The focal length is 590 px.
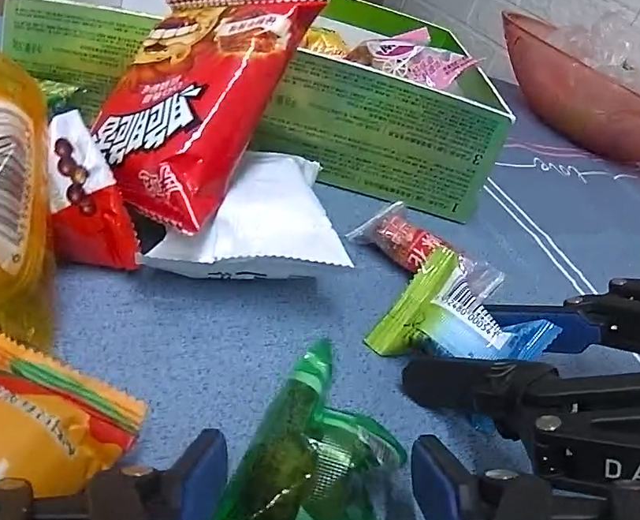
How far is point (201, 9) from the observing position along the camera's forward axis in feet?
0.759

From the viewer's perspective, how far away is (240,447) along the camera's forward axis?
165mm

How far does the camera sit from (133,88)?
222 millimetres

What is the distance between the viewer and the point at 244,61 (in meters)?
0.197

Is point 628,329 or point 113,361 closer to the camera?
point 113,361

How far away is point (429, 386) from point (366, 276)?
7.3 centimetres

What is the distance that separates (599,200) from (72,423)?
42.1cm

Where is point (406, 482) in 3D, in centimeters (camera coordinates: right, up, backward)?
(2.6, -6.7, -16.7)

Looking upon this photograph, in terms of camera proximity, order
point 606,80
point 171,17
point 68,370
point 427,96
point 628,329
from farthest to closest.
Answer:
point 606,80 → point 427,96 → point 171,17 → point 628,329 → point 68,370

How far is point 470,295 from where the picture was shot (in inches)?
8.41

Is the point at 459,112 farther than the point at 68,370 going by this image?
Yes

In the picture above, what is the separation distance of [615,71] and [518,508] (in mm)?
542

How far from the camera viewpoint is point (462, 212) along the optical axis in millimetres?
315

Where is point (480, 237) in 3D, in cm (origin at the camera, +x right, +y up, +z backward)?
(8.8, 1.3, -31.3)

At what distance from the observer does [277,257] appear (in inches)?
8.13

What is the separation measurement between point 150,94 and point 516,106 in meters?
0.456

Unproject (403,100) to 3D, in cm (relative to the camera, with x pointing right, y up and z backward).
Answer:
(4.0, 7.8, -27.9)

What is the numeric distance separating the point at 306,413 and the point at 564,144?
0.476m

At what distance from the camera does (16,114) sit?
0.498 ft

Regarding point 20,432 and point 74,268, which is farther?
point 74,268

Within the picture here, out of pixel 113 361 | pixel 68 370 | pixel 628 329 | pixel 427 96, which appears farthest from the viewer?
pixel 427 96

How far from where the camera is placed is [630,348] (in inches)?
7.90

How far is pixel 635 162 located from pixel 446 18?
0.541 meters
